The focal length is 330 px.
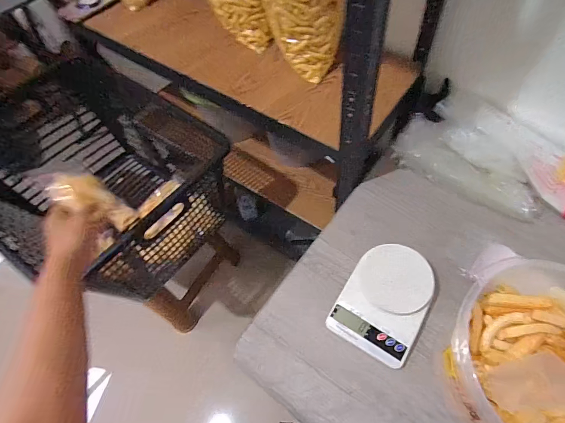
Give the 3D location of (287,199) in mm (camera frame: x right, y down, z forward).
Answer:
(18, -37, 1037)

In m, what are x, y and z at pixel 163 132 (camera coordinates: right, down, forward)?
(-0.405, -0.271, 1.184)

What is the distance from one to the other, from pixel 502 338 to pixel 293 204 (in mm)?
710

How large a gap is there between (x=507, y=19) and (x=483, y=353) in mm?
567

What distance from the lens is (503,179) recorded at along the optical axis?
1.940 ft

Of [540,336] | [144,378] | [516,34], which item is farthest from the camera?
[144,378]

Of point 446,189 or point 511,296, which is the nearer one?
point 511,296

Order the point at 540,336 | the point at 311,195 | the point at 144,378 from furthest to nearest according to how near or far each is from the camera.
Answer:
the point at 144,378 → the point at 311,195 → the point at 540,336

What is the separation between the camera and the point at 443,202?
62.9cm

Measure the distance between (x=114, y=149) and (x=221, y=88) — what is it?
60.1cm

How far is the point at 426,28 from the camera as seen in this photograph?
2.065 feet

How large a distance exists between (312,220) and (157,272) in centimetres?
44.7

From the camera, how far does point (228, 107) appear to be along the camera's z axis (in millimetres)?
1015

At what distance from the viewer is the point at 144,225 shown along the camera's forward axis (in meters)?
0.659

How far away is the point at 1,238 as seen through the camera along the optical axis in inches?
27.04

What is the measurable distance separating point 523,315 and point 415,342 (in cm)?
15.7

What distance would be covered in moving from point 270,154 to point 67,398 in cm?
80.3

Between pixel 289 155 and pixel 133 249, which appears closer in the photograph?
pixel 133 249

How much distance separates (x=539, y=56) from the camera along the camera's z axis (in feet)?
1.851

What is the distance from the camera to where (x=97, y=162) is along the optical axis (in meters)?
1.123

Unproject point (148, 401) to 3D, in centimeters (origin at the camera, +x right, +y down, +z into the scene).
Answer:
(-48.1, 69.2, 125.8)

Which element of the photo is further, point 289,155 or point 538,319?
point 289,155

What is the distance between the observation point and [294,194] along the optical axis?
1032 millimetres
